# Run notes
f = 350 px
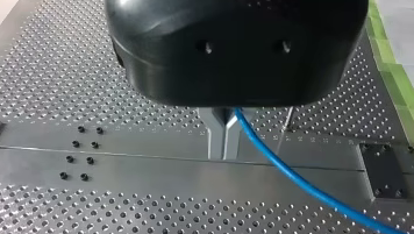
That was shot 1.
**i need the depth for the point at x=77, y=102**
24.2 inches

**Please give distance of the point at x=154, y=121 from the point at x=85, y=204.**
7.0 inches

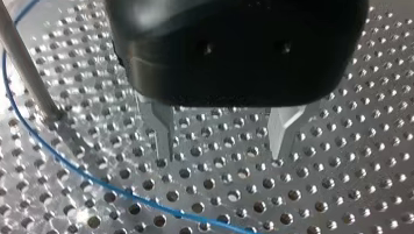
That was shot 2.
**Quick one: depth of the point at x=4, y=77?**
11.4 inches

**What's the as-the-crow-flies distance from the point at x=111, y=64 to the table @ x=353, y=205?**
9.0 inches

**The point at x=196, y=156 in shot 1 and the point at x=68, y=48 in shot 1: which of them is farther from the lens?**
The point at x=68, y=48 in shot 1

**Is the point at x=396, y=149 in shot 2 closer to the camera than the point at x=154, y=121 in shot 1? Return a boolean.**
True

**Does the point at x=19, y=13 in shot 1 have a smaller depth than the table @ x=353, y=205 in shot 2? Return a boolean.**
False

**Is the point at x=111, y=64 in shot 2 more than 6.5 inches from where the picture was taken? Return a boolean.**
True

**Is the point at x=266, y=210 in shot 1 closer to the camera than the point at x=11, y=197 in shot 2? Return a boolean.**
False

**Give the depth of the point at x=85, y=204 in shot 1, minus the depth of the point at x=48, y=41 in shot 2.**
6.1 inches

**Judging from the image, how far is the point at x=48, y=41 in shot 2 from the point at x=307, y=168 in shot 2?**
9.9 inches

